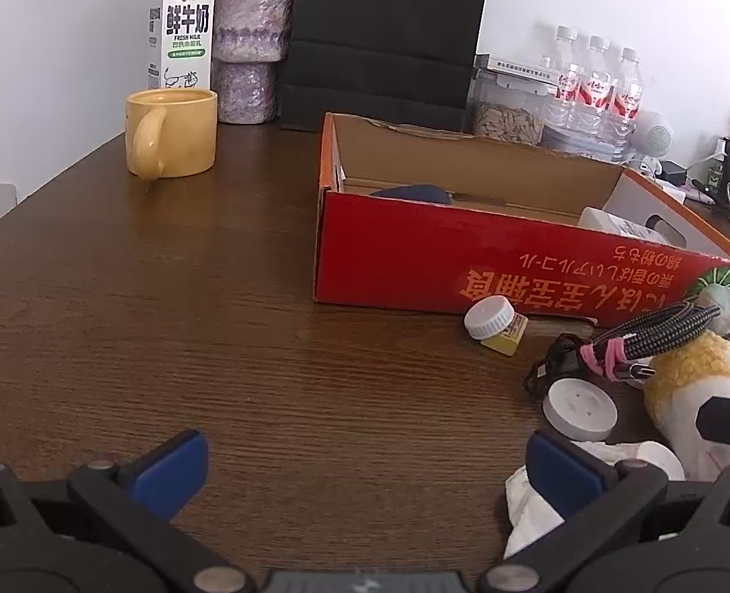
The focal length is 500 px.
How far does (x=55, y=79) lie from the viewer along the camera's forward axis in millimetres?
692

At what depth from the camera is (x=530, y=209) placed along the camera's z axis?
0.50 meters

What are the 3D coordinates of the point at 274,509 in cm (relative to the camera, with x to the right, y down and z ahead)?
(-3.4, 7.9, 17.3)

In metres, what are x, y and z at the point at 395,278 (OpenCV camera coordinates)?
(0.017, -0.010, 0.284)

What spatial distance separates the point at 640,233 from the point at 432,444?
28.3cm

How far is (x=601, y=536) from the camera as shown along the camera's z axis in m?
0.07

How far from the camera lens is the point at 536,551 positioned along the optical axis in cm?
6.5

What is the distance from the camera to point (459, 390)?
246mm

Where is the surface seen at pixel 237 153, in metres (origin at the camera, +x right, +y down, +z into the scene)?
(-0.144, -0.162, 0.537)

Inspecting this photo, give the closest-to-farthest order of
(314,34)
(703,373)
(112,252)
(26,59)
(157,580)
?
(157,580) → (703,373) → (112,252) → (314,34) → (26,59)

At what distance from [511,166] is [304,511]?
40.6cm

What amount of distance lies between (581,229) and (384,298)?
0.403 ft

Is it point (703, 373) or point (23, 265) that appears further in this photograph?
point (23, 265)

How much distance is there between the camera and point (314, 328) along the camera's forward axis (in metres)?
0.27

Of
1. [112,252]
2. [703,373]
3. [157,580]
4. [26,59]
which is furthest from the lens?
[26,59]

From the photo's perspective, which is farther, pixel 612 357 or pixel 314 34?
pixel 314 34

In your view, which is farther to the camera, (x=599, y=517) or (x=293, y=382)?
(x=293, y=382)

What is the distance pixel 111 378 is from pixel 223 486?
0.281 feet

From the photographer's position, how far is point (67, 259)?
0.996 feet

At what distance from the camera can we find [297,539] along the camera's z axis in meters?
0.16

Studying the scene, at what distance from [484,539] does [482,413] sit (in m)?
0.07

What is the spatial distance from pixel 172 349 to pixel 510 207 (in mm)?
373

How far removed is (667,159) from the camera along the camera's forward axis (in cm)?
78.9
